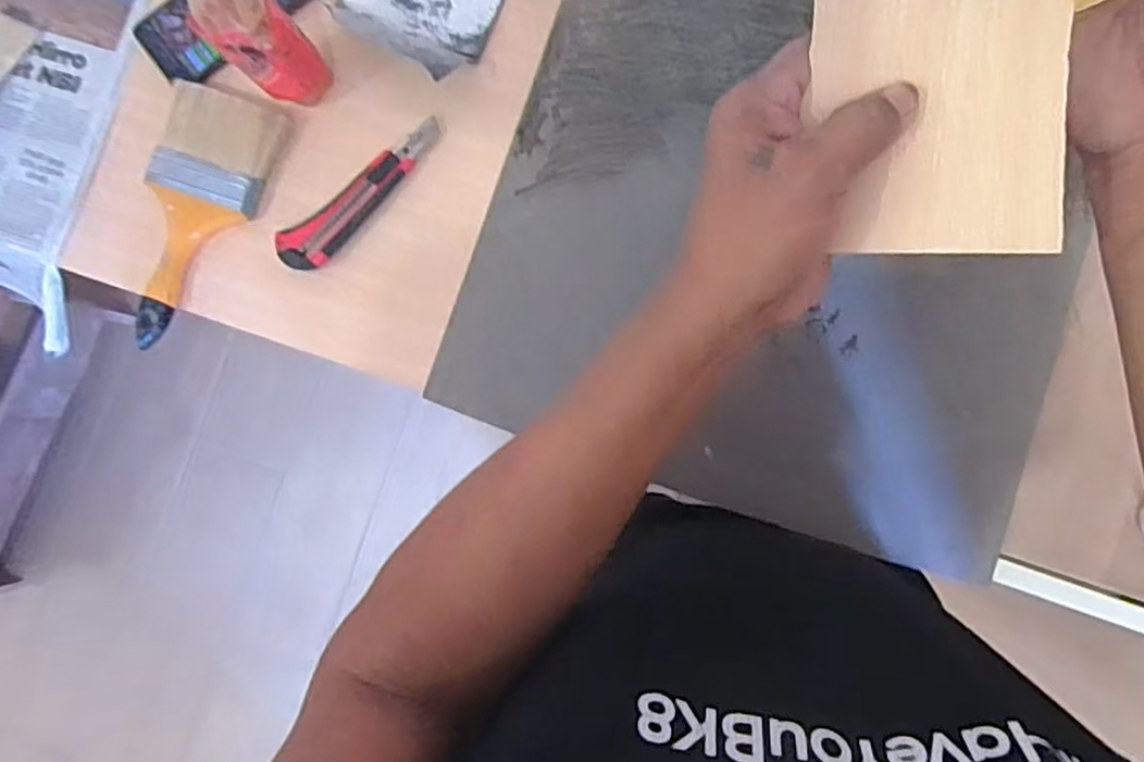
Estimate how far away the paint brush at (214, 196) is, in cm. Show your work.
Edges: (235, 94), (147, 348)
True size across the line of sight ~ 23.0 cm
Size in the image = sqrt((235 - 147)**2 + (348 - 94)**2) = 269 px
Focal length ~ 710 px
Distance from the camera = focal length * true size / size in the image = 710 * 23.0 / 269 = 60.7 cm
